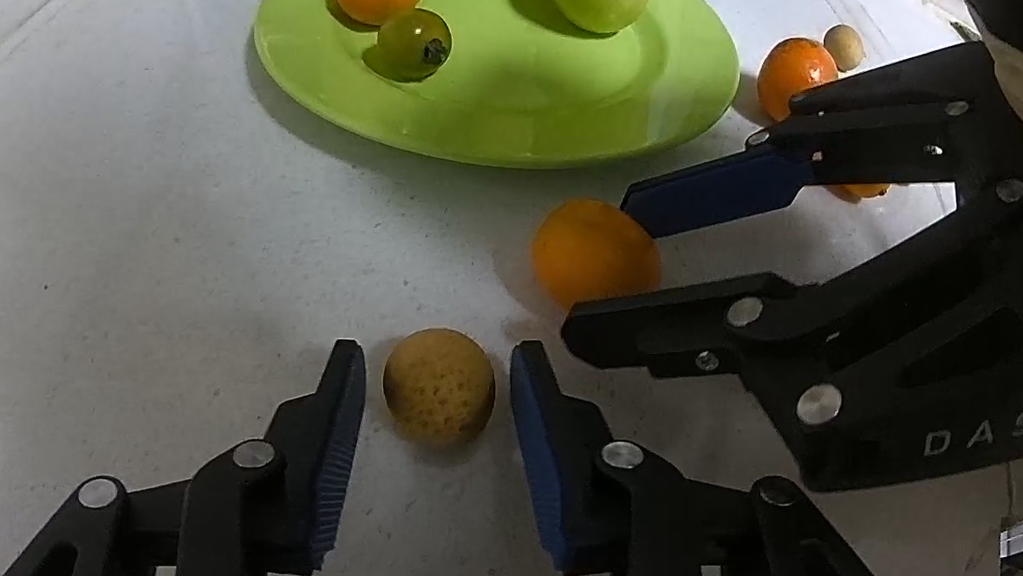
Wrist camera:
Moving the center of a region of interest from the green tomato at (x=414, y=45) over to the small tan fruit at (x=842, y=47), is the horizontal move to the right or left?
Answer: right
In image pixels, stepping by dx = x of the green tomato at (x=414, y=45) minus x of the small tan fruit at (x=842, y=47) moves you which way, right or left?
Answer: left
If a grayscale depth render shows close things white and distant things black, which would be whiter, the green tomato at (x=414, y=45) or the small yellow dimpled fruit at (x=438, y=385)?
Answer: the small yellow dimpled fruit
